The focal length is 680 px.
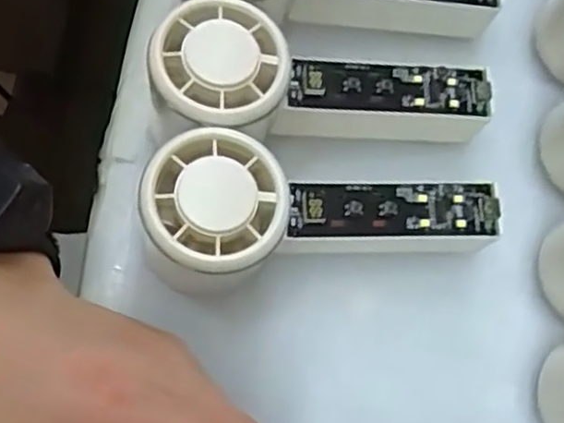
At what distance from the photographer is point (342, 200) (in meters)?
0.289

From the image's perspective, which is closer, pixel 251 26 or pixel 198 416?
pixel 198 416

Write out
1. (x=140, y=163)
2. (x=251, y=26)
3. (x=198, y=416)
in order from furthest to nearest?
(x=140, y=163) > (x=251, y=26) > (x=198, y=416)

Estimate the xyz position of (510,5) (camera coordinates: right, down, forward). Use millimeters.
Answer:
(120, -107, 389)

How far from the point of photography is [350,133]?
32.4 cm

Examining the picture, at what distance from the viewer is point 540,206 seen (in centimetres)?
33.5

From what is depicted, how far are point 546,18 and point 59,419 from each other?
0.952 feet

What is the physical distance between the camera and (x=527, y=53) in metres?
0.367

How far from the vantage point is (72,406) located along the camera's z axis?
0.710 feet

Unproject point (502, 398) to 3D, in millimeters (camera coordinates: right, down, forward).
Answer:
(97, 83, 299)

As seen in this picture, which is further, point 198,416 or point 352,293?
point 352,293

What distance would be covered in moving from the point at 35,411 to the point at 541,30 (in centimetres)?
29.1

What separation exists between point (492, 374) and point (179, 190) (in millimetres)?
161

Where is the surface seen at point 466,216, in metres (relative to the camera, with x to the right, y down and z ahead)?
(0.078, 0.003, 0.297)

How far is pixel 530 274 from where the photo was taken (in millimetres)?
320

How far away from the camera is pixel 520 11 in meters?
0.383

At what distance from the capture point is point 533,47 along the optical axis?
1.194ft

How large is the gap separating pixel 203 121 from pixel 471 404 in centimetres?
16.6

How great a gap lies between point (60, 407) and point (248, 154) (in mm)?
118

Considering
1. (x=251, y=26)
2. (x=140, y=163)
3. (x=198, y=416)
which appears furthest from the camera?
(x=140, y=163)

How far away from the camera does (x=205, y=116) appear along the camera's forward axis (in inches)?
10.74

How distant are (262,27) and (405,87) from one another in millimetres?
69
